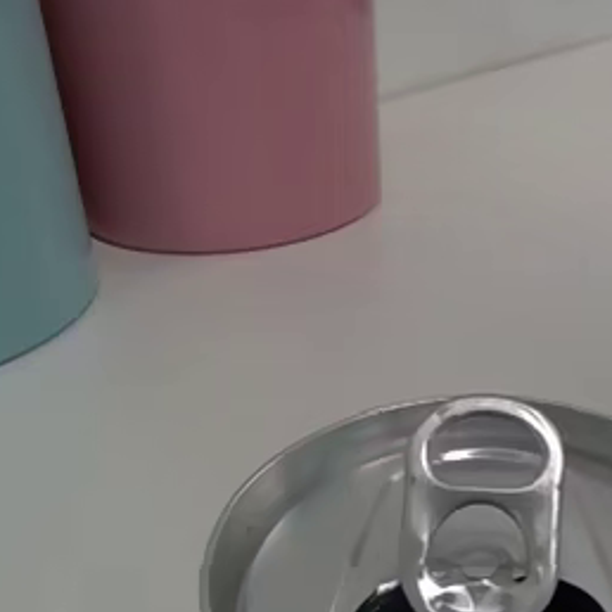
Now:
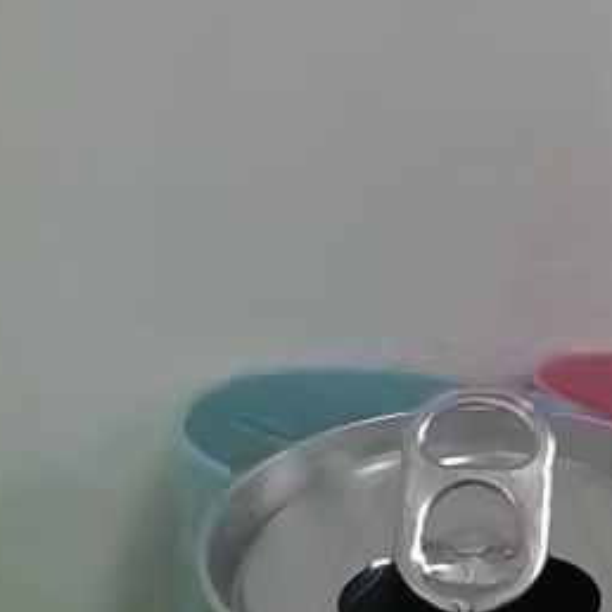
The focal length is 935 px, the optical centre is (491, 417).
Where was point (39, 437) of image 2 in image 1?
out of view
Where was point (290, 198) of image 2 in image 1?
out of view
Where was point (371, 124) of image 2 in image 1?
out of view
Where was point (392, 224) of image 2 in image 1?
out of view
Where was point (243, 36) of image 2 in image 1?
out of view
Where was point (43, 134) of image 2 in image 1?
out of view
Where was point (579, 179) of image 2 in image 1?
out of view
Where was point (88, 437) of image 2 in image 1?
out of view
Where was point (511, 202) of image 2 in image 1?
out of view
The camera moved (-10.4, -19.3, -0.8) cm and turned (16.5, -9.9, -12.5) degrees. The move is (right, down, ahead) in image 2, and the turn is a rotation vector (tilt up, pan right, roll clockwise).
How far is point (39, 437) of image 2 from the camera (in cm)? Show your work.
Same point in image 1: out of view, so can't triangulate
Estimated depth ~ 34.4 cm
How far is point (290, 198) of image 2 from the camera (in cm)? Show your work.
Same point in image 1: out of view, so can't triangulate
Estimated depth ~ 37.1 cm
